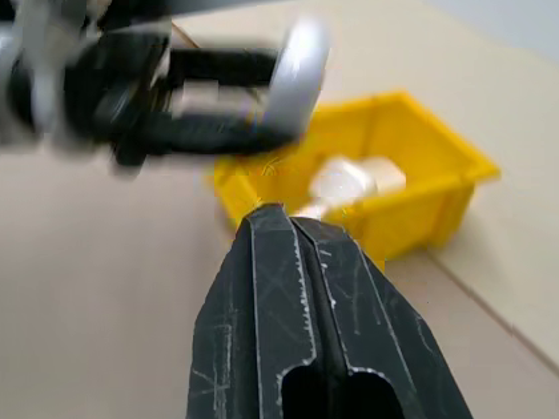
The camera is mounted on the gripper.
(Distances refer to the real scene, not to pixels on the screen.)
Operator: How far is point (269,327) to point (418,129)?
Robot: Roughly 39.2 centimeters in a straight line.
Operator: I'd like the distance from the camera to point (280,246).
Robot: Depth: 7.4 centimeters.
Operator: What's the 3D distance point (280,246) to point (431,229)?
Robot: Roughly 32.8 centimeters.
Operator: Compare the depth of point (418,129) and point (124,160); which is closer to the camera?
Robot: Point (124,160), I think.
